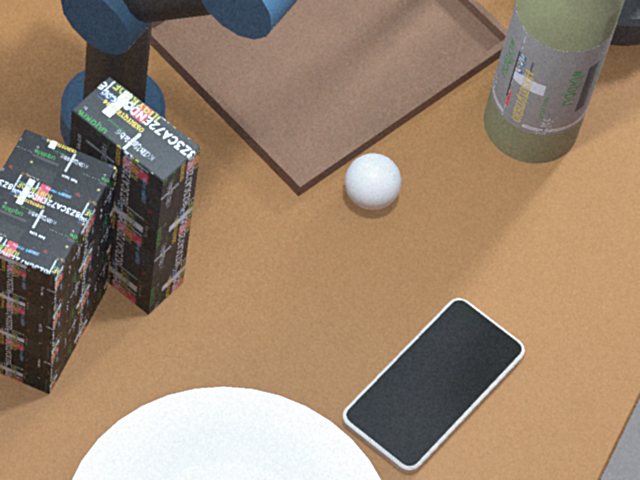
### Is the box at column 51, row 254 set back farther from the camera than the surface at column 627, row 51? (Y/N)
N

### Guess how far the tray at column 330, row 74 is from the lens.
2.11 metres

### How far away from the viewer does the ball at column 373, row 181 sit?
2.02 metres

